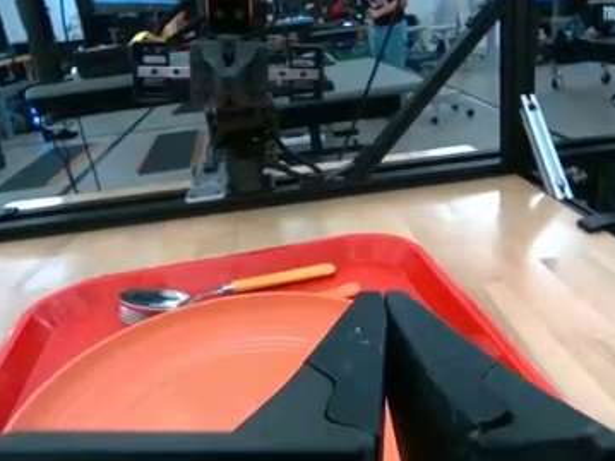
hey which is further back, the plate at (x=192, y=371) or the surface at (x=276, y=89)
Return JSON.
=> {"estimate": "surface at (x=276, y=89)"}
Length of the straight line joining the plate at (x=192, y=371) and the surface at (x=511, y=280)? (in centimetres) No need to be exact. Return JSON.
=> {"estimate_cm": 28}
Depth estimate for the surface at (x=38, y=393), please. (in centimetres) No need to be exact. Return JSON.
=> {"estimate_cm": 34}
depth of the surface at (x=23, y=307)
(in centimetres) No need to be exact. Return JSON.
=> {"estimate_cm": 54}
Do you think the surface at (x=250, y=455) or the surface at (x=499, y=52) is closer to the camera? Return JSON.
=> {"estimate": "surface at (x=250, y=455)"}
Straight-line distance, the surface at (x=499, y=52) to the surface at (x=276, y=89)? (in centimetres) No need to be exact. Return JSON.
=> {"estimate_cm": 33}
Say the depth of the surface at (x=511, y=280). (in centimetres) No need to be exact. Return JSON.
=> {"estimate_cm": 48}
